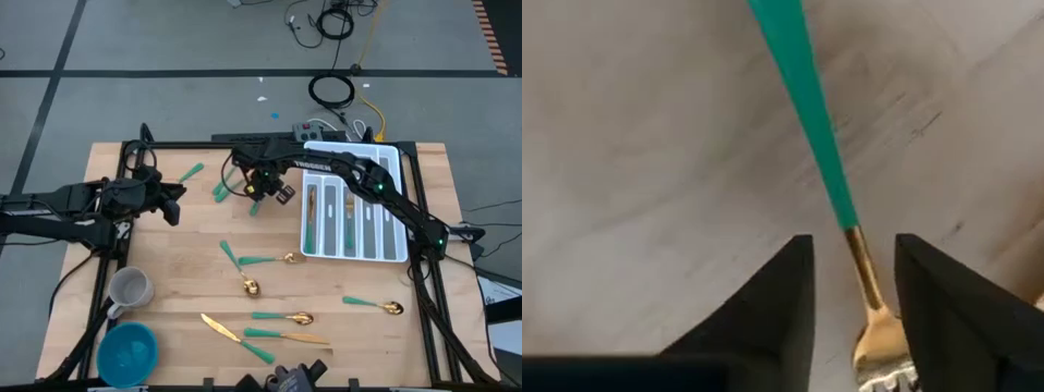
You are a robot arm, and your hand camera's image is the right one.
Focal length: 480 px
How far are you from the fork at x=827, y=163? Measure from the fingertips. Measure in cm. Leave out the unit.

2.1

